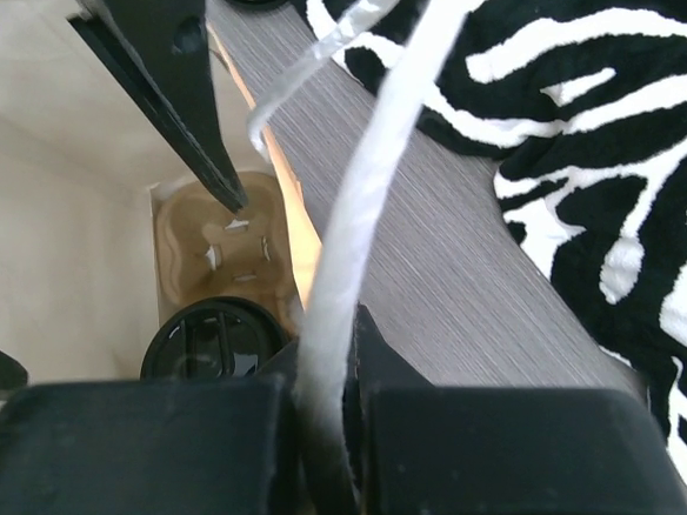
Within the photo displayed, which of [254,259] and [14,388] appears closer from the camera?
[14,388]

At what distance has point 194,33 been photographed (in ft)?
0.294

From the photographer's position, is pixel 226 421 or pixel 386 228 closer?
pixel 226 421

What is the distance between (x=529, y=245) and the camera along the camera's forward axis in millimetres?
411

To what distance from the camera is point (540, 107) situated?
1.186 feet

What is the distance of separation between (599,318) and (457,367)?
0.135 meters

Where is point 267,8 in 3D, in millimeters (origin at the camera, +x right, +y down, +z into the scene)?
(-75, -244, 450)

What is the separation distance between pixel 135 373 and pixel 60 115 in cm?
15.5

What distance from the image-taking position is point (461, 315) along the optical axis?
402 mm

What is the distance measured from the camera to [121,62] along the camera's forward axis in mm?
89

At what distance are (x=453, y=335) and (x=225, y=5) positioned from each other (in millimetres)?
388

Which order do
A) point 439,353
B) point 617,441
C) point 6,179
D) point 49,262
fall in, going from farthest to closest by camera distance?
point 439,353 > point 49,262 > point 6,179 > point 617,441

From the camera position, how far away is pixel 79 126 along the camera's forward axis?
239mm

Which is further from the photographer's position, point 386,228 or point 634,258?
point 386,228

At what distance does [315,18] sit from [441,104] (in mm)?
153

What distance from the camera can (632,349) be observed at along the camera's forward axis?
0.386 m

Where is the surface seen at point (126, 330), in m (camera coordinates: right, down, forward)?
(-0.136, 0.046, 0.290)

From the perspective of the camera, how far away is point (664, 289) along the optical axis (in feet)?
1.089

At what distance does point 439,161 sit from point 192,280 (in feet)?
0.807

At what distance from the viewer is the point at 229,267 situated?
1.186ft

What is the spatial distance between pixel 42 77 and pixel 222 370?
0.170 meters

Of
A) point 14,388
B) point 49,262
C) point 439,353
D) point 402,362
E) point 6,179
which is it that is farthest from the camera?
point 439,353

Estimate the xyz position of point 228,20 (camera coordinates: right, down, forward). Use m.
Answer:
(-0.113, -0.233, 0.452)
